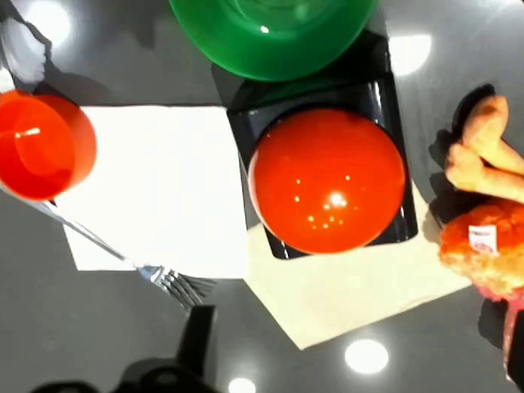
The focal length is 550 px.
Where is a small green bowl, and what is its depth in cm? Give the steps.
Position in the image: (271, 45)
Opposite edges: (190, 41), (354, 41)
Size in pixels = 354 − 190 = 164 px
True size ≈ 9.4 cm
Depth = focal length × true size ÷ size in pixels = 550 × 9.4 ÷ 164 = 31.5 cm
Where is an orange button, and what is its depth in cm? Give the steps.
Position in the image: (327, 181)
Opposite edges: (249, 194), (405, 164)
Size in pixels = √((405 − 249)² + (194 − 164)²) = 159 px
True size ≈ 8.9 cm
Depth = focal length × true size ÷ size in pixels = 550 × 8.9 ÷ 159 = 30.8 cm
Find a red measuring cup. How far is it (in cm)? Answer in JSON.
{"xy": [40, 147], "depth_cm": 41.9}
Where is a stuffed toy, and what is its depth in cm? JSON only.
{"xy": [523, 247], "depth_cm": 35.4}
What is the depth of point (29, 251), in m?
0.50
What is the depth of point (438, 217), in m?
0.42
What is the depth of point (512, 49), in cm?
34.2
